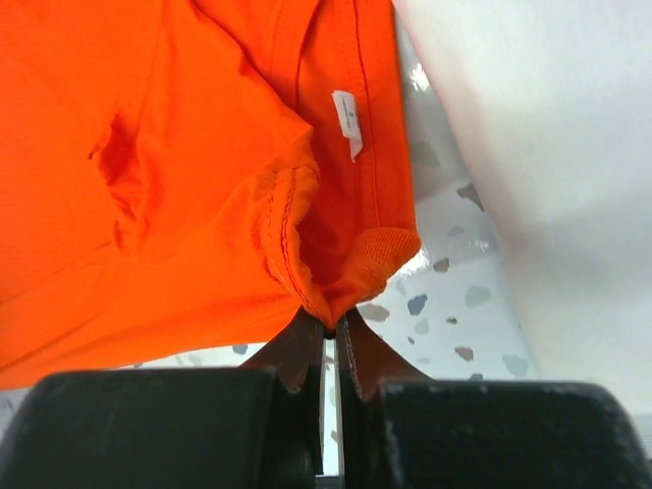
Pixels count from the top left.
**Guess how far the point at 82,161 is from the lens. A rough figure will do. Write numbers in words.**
Three hundred eight millimetres

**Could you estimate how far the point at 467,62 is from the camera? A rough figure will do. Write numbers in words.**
One hundred thirty-nine millimetres

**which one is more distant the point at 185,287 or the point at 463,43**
The point at 185,287

